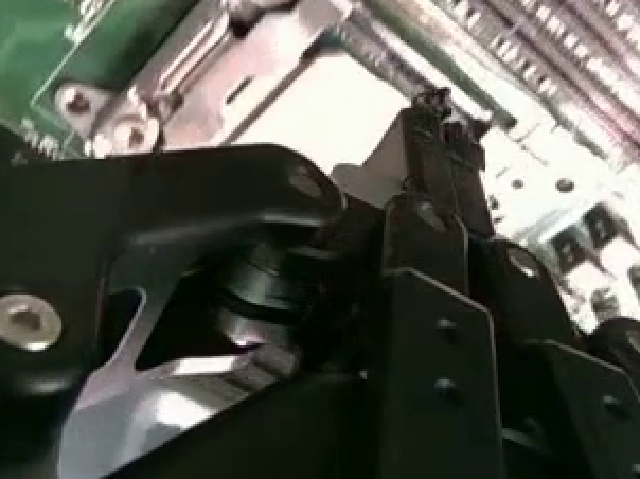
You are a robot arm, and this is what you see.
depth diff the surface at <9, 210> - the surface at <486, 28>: -8 cm
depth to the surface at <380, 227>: 12 cm
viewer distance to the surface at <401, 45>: 17 cm
